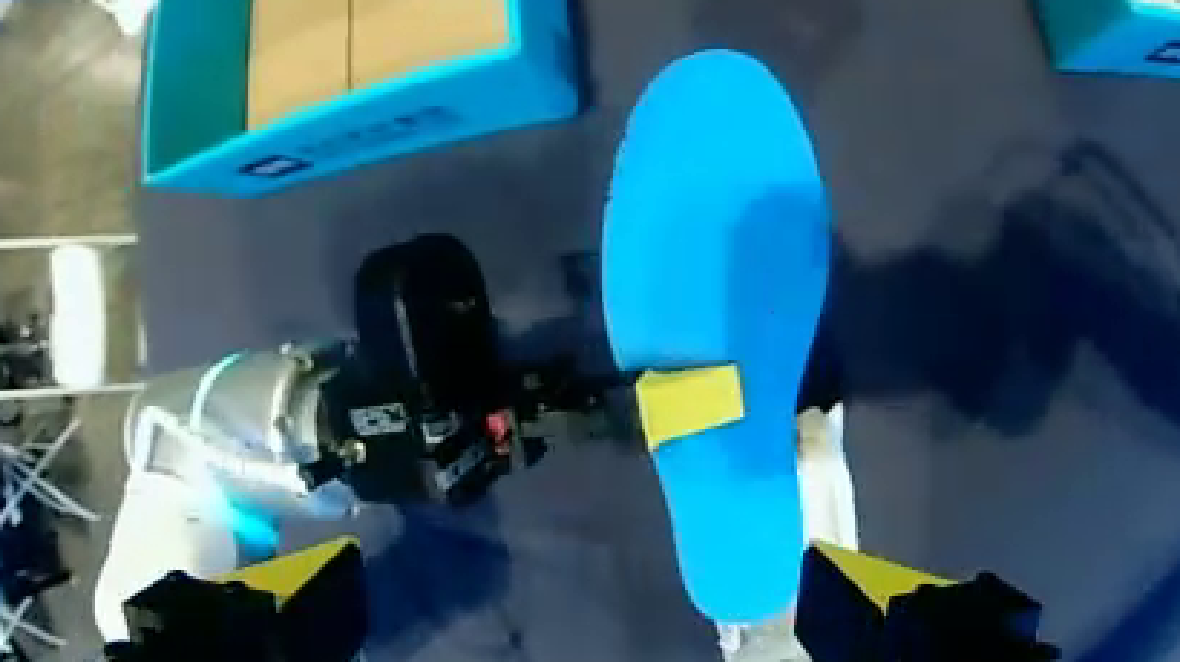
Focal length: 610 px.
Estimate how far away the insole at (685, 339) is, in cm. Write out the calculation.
Actual size ≈ 8.1 cm
Opposite edges: (608, 339), (815, 339)
Size in pixels = 815 − 608 = 207 px
Depth = focal length × actual size / size in pixels = 610 × 8.1 / 207 = 23.9 cm
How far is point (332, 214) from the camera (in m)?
0.533
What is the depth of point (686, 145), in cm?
22.5
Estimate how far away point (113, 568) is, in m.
0.240
